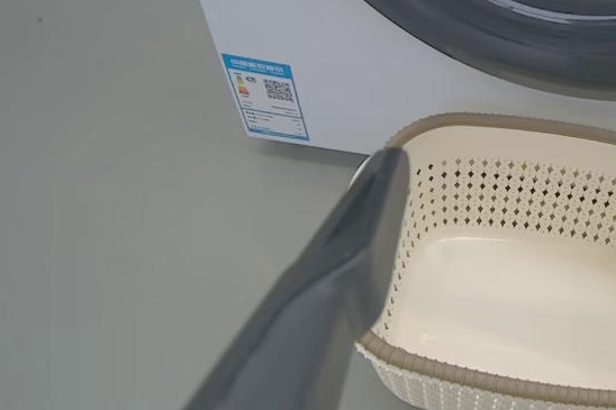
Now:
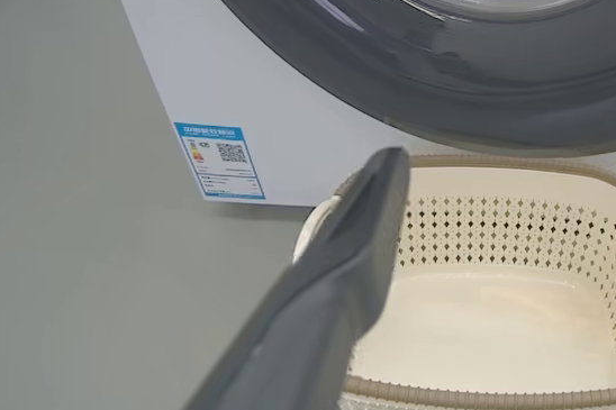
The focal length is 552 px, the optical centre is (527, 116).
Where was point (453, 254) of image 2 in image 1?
[497, 218]
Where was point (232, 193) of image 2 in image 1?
[276, 132]
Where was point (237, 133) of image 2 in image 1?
[286, 70]
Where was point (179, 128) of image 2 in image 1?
[226, 60]
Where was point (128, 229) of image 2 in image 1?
[169, 156]
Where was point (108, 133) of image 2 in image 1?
[153, 55]
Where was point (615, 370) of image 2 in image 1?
out of view
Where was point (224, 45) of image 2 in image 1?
out of view
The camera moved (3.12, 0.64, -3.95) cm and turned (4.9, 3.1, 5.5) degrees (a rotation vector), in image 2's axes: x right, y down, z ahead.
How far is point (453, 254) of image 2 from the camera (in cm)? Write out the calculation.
Same point in image 1: (497, 218)
Lens distortion: small
Without the rotation = (497, 218) rotated by (-4.9, -3.1, -5.5) degrees = (479, 272)
Shift in x = 479 - 453 = 26 px
Pixels from centre = 479 - 527 = -48 px
Depth = (focal length * move right - pixels from centre * move ahead) / shift = (552 * 3.12 - (-48) * (-3.95)) / 26 = (1722.24 - 189.6) / 26 = 1532.64 / 26 = 58.9 cm
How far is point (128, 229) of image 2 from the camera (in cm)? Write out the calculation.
Same point in image 1: (169, 156)
Lens distortion: too large to triangulate
Depth by eye ≈ 60.9 cm
